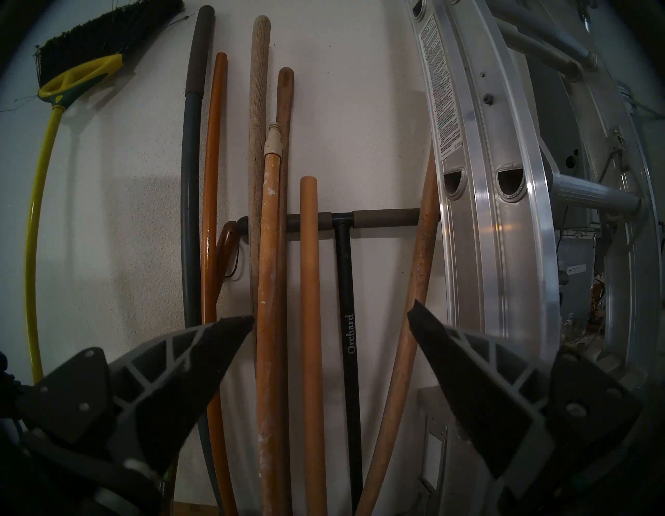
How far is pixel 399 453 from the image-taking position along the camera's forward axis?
1.780 feet

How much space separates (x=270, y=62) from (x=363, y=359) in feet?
2.161

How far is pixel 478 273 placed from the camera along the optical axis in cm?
26.3

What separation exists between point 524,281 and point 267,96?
528mm

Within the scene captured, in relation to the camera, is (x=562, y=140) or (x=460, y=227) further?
(x=562, y=140)

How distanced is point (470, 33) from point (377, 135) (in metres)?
0.269

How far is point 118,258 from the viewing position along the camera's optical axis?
44.9cm

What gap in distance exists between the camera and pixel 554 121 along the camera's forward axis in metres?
0.654

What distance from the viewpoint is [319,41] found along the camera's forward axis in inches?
19.31

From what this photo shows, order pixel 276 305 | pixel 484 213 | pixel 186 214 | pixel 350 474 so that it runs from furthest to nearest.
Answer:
pixel 350 474 → pixel 186 214 → pixel 276 305 → pixel 484 213

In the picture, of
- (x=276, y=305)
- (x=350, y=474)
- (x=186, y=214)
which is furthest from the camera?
(x=350, y=474)

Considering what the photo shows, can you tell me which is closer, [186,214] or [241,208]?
[186,214]

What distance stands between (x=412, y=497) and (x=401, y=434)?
219mm

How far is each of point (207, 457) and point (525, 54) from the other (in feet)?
3.059

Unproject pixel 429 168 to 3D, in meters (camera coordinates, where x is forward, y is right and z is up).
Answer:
(0.410, 0.168, 0.140)

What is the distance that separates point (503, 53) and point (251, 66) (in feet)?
1.321

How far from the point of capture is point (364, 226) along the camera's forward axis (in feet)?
1.586

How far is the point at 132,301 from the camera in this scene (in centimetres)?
45.7

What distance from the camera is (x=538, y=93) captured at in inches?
25.00

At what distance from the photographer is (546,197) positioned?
0.208 metres

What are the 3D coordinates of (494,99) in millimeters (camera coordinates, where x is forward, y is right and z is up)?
(250, 186, 173)

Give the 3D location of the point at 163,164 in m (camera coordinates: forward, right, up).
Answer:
(0.456, -0.321, 0.172)
